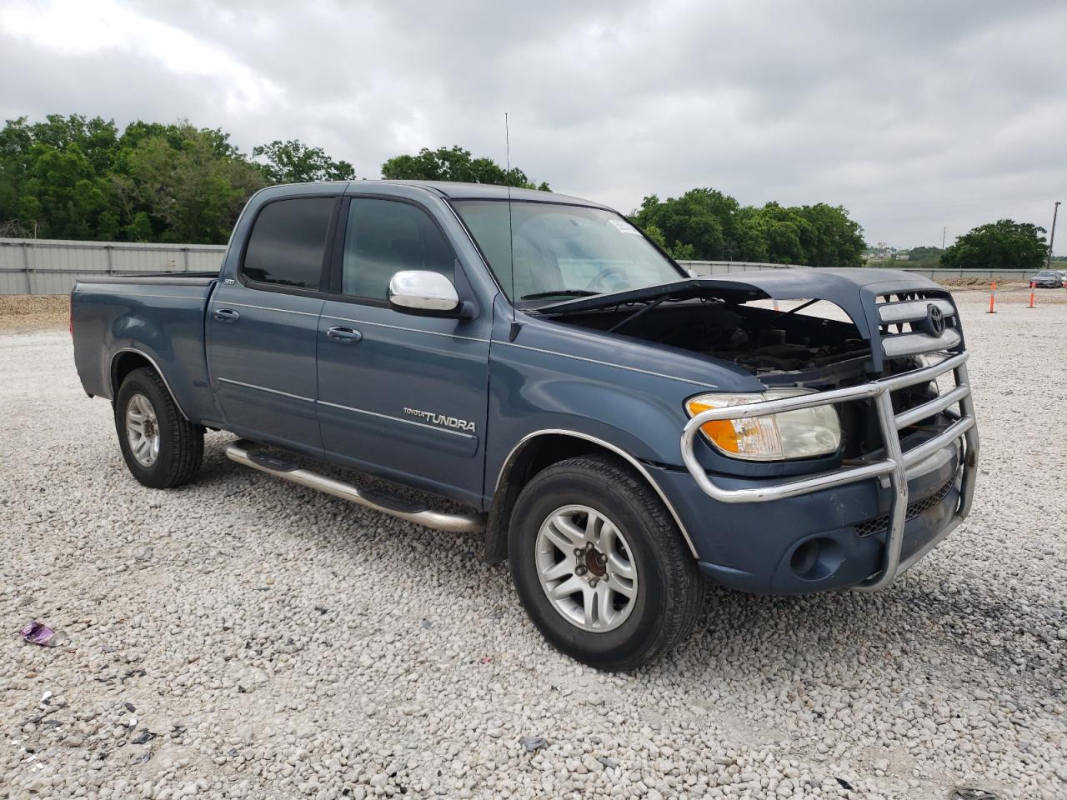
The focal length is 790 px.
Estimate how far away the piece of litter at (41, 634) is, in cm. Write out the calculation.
Endpoints: (21, 630), (68, 641)
Actual span: about 20.6 cm
Span in the image = sqrt((68 - 21)^2 + (641 - 630)^2) = 48 px
Depth = focal length * actual span / span in the image = 790 * 20.6 / 48 = 339.0 cm
